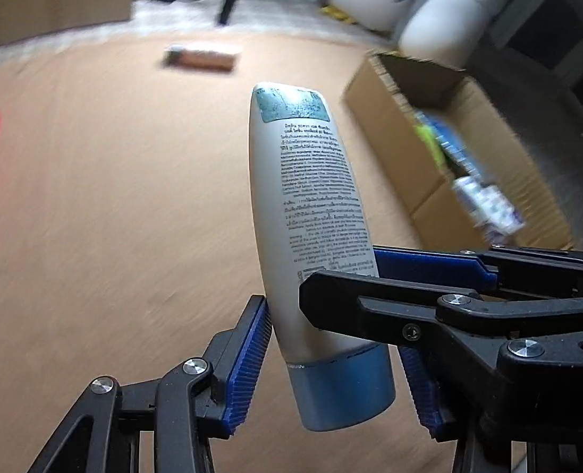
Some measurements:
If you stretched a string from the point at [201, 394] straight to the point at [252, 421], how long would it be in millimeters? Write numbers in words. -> One hundred fourteen millimetres
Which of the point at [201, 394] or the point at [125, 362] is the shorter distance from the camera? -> The point at [201, 394]
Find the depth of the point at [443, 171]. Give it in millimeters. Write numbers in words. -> Two hundred twenty-four millimetres
